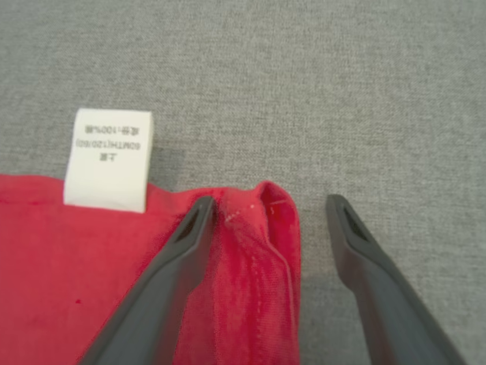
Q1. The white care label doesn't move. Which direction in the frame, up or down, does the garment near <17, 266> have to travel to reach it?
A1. Up.

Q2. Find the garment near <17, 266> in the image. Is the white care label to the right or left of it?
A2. Right.

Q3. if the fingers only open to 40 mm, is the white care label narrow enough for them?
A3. Yes.

